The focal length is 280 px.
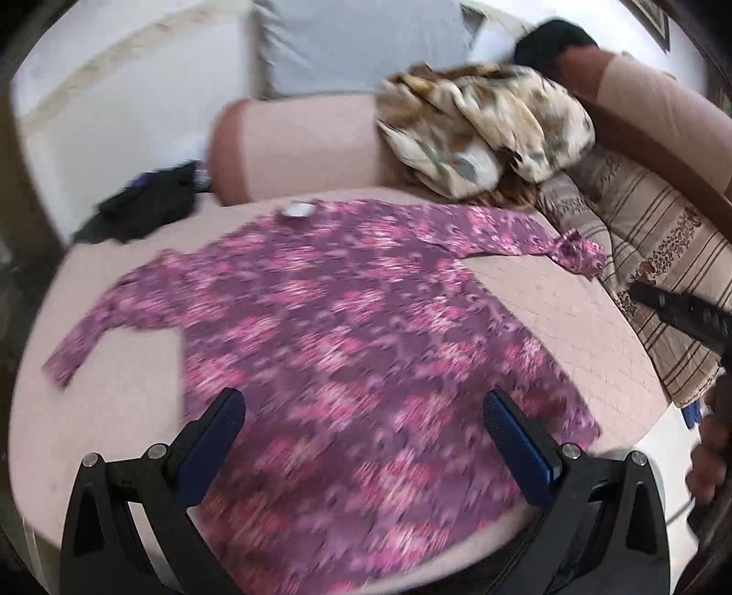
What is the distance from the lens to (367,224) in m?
0.434

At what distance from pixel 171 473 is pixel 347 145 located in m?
0.634

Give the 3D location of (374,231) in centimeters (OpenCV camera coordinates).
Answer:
(1.5, -11.6, 42.3)

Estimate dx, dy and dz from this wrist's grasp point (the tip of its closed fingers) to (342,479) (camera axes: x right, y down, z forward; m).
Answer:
(-0.019, 0.110, 0.073)

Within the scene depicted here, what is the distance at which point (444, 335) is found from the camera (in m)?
0.309

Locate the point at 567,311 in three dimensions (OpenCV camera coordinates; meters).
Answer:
(0.298, 0.008, 0.338)

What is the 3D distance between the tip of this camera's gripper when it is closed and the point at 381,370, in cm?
15.1

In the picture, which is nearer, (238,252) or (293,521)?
(293,521)

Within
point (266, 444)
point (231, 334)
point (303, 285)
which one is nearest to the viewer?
point (266, 444)

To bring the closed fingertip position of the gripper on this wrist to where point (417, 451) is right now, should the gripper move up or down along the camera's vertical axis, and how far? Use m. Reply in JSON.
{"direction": "down", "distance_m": 0.094}

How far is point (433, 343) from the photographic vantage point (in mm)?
302

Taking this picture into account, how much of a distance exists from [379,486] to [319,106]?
2.214 feet

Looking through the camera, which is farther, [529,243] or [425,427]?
[529,243]

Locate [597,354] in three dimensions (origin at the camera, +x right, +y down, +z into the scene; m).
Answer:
(0.325, 0.068, 0.289)

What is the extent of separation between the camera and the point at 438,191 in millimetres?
557

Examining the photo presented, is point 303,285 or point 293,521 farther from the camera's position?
point 303,285

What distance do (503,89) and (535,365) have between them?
0.513 meters

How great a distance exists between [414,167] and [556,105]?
37.7cm

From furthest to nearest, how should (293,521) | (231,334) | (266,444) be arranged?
(231,334) → (266,444) → (293,521)

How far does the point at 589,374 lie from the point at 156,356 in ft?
1.763

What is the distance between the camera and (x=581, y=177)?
52.5 cm

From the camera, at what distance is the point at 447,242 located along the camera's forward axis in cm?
41.5

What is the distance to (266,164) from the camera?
1.741 feet

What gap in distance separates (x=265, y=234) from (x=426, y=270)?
0.810ft

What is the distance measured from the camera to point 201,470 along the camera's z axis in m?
0.067

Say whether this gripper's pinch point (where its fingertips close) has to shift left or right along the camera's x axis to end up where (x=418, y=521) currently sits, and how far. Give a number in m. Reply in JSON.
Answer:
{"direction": "right", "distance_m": 0.044}

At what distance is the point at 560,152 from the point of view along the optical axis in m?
0.434
